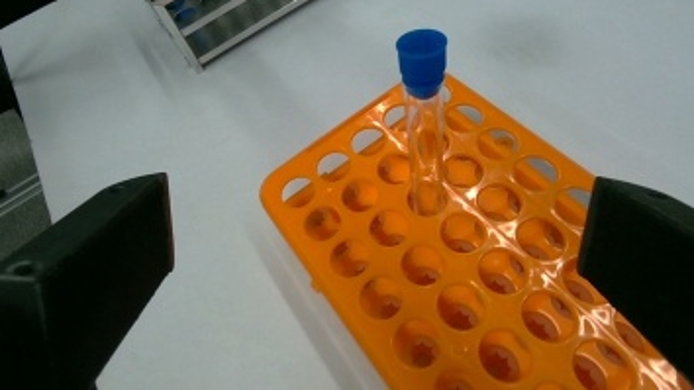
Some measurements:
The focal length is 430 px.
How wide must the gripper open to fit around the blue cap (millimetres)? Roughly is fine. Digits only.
14
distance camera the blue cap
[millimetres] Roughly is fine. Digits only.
136
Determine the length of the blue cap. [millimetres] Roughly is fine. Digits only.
22
